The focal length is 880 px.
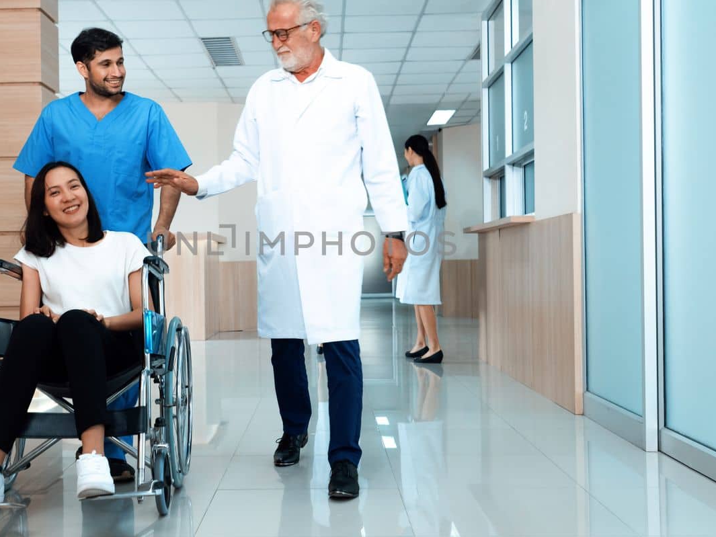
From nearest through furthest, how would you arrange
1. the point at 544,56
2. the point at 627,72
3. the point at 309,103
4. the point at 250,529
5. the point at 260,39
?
1. the point at 250,529
2. the point at 309,103
3. the point at 627,72
4. the point at 544,56
5. the point at 260,39

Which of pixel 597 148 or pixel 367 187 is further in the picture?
pixel 597 148

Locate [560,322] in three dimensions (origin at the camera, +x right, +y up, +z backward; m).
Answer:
(0.94, -0.25, -4.18)

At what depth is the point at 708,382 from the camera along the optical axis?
279 centimetres

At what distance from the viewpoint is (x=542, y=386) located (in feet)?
14.9

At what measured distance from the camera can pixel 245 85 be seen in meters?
9.09

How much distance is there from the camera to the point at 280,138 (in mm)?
2655

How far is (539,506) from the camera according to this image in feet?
7.97

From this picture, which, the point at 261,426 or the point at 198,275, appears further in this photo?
the point at 198,275

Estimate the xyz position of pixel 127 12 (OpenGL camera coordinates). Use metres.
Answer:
(-1.70, 1.90, -6.37)

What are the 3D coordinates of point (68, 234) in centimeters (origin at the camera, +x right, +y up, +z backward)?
(-82, 9, -244)

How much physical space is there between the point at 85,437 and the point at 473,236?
35.8 feet

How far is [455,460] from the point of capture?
3022 mm

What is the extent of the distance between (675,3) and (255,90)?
1435mm

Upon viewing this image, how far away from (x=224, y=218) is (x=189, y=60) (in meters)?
2.55

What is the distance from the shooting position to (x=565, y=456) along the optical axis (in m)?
3.07

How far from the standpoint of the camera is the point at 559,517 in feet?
7.61

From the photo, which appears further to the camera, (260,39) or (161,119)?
(260,39)

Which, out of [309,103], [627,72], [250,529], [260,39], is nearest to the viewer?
[250,529]

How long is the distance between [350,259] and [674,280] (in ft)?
3.82

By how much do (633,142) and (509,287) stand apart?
2.07 meters

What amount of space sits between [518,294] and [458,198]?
7.27 m

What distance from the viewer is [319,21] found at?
265cm
